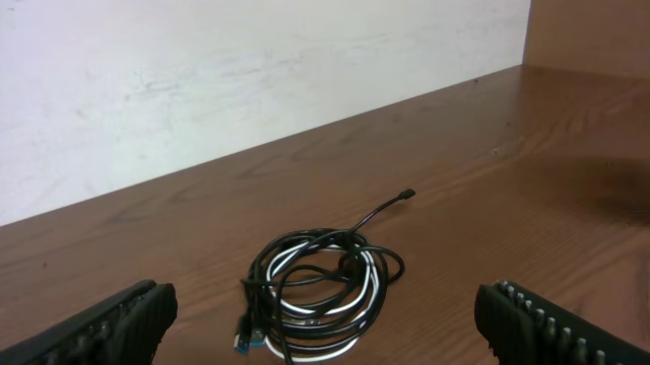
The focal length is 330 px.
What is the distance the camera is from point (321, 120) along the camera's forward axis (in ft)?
2.24

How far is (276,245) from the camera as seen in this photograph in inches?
14.19

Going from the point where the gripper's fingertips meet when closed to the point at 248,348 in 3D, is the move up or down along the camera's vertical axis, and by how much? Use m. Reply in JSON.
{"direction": "down", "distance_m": 0.104}

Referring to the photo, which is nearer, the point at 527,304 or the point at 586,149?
the point at 527,304

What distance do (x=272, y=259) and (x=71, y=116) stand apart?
1.260 ft

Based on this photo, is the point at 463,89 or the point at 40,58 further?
the point at 463,89

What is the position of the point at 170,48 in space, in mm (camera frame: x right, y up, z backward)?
(-242, 208, -504)

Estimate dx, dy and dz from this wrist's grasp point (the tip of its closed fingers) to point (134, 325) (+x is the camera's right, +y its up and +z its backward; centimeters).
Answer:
(-4.6, -0.2, 1.5)

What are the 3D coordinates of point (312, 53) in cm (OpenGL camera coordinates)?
(-2.8, 24.5, -62.1)

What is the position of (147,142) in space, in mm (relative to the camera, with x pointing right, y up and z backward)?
(-293, 67, -537)

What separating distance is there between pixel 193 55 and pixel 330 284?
423 millimetres

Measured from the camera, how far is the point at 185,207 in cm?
47.4

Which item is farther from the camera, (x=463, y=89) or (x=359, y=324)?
(x=463, y=89)

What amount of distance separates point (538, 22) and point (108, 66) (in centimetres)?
100.7

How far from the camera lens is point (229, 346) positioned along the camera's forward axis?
0.911 feet

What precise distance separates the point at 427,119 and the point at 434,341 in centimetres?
49.1

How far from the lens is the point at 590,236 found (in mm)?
340

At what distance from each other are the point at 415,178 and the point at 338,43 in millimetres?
330

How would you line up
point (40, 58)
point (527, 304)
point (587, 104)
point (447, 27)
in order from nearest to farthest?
1. point (527, 304)
2. point (40, 58)
3. point (587, 104)
4. point (447, 27)

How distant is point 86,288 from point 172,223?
119 mm

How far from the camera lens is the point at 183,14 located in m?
0.50

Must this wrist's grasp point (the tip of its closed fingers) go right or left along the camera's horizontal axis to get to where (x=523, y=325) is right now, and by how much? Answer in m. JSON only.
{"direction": "right", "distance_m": 0.048}

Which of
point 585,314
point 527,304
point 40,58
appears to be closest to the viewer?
point 527,304

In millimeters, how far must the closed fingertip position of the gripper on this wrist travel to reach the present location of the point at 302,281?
230

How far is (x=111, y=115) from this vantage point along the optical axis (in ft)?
1.63

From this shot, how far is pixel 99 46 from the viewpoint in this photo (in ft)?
1.52

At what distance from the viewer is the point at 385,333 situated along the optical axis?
0.27 meters
